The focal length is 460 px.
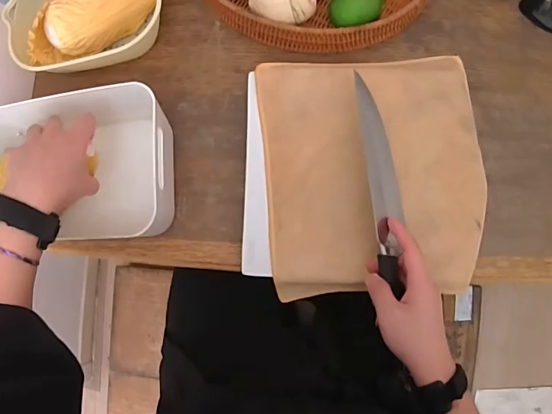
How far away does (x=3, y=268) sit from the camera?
1.123ft

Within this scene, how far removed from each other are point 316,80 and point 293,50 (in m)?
0.05

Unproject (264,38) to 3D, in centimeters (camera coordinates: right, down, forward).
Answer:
(-0.9, -21.3, 56.3)

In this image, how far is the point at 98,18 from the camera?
1.713ft

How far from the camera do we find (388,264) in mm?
470

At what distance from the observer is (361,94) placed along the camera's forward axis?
1.610 feet

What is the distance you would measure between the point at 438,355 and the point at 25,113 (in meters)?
0.55

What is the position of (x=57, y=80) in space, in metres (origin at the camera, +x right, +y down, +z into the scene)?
(-0.309, -0.184, 0.591)

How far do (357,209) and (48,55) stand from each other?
1.478 feet

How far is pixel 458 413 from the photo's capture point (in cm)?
38.6

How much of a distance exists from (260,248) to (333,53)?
260 mm

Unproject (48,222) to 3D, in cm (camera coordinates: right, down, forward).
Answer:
(-19.3, 1.4, 35.9)

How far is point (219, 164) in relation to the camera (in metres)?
0.56

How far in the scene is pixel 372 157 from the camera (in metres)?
0.49

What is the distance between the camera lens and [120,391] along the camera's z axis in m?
1.22

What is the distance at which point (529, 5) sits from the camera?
54.3 centimetres
